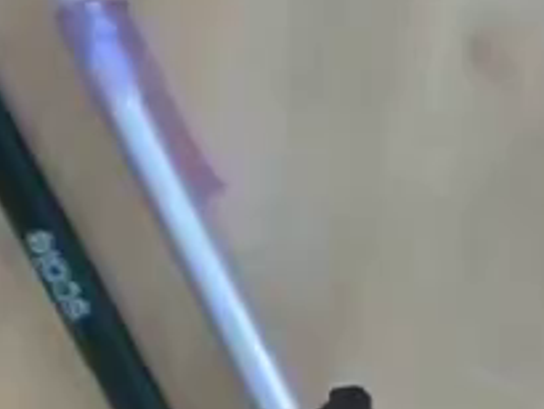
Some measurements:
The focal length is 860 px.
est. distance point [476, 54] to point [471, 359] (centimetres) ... 6.3
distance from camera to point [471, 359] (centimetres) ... 17.6
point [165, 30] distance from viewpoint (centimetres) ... 18.4
